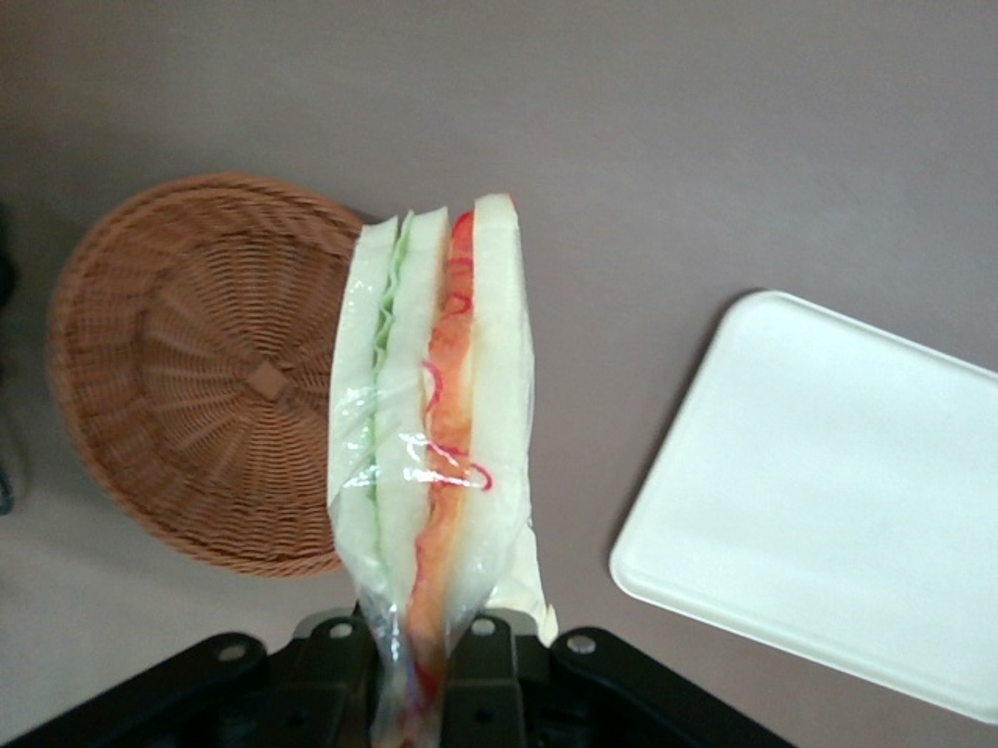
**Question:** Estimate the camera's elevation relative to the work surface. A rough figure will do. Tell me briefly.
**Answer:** The lens's height over the work surface is 44 centimetres.

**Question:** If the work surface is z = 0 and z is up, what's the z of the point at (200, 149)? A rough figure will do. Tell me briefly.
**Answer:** The point at (200, 149) is 0 centimetres above the work surface.

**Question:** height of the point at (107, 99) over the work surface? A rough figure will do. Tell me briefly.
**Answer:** Measured up from the work surface, the point at (107, 99) is at 0 centimetres.

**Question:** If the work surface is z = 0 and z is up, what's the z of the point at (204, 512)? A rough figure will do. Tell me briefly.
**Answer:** The point at (204, 512) is 3 centimetres above the work surface.

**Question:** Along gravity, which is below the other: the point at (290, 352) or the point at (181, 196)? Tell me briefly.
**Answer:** The one that's lower is the point at (290, 352).

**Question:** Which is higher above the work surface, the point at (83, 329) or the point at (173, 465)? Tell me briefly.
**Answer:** Of the point at (83, 329) and the point at (173, 465), the point at (83, 329) is higher.

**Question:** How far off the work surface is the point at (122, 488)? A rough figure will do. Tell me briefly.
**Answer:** The point at (122, 488) is 5 centimetres above the work surface.

